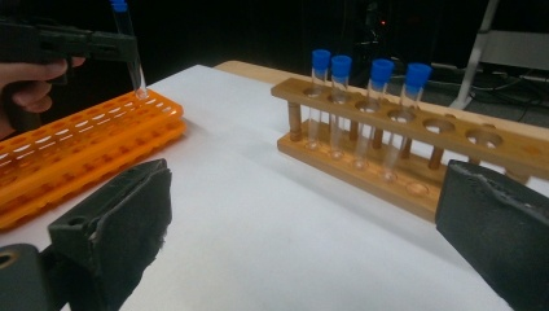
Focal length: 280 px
From the camera, how far is the orange rack seen at (78, 145)?
(A) 157mm
(B) 328mm
B
From the camera, how far is the point at (456, 270)?
(A) 302mm
(B) 150mm
(C) 105mm
(D) 213mm
D
From the camera, how far is the point at (471, 65)?
(A) 140mm
(B) 648mm
(C) 1395mm
(D) 301mm
C
